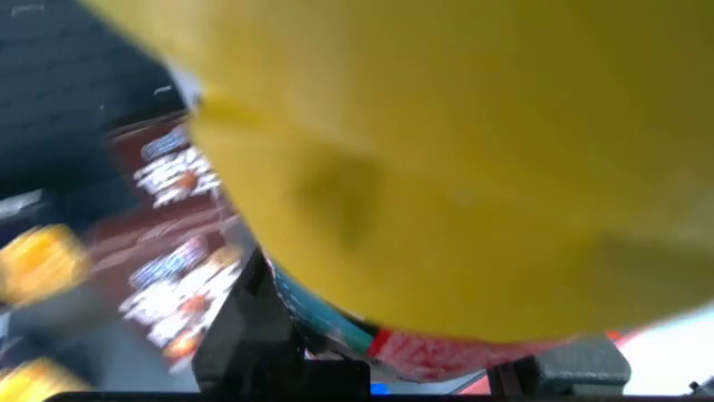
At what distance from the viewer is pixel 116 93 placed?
38.5cm

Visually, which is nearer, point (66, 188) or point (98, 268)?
point (98, 268)

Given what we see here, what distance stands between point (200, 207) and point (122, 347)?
0.602ft

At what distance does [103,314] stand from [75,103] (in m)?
0.215

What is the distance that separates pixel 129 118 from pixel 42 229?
0.142 m

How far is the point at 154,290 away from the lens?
0.249 metres

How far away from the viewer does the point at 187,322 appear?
28.1 centimetres

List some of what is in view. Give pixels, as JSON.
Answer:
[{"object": "yellow lid", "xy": [469, 144]}]

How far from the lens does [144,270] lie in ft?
0.776

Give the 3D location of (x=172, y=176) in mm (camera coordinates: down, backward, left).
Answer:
(-28, -365, 184)

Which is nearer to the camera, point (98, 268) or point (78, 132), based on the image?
point (98, 268)

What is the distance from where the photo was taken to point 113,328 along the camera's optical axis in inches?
13.63

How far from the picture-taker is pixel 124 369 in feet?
1.044

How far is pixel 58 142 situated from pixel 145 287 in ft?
0.838

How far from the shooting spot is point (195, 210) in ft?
0.821

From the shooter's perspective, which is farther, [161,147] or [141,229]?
[161,147]

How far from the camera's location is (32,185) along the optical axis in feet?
1.298

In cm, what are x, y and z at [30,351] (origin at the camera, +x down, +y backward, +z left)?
(9.9, -24.8, 22.1)
